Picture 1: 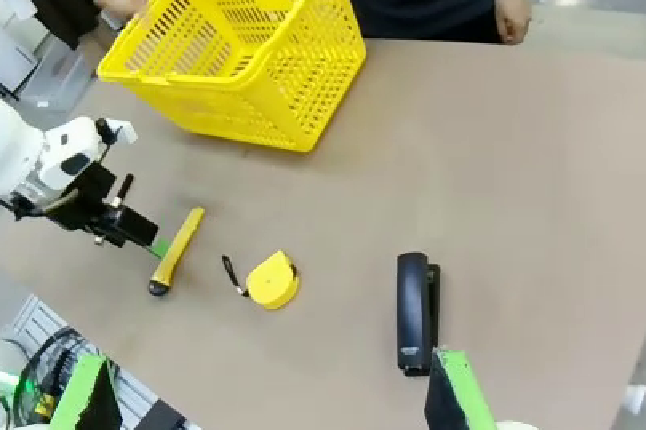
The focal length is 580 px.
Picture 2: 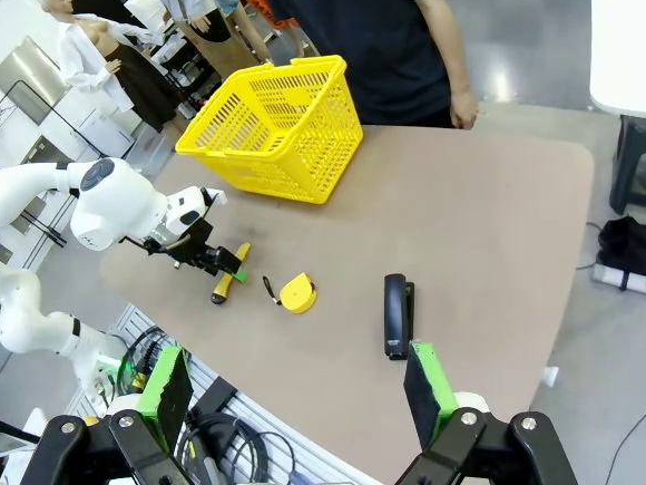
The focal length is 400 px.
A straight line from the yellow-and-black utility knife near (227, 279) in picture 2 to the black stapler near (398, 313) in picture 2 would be 38.3 cm long.
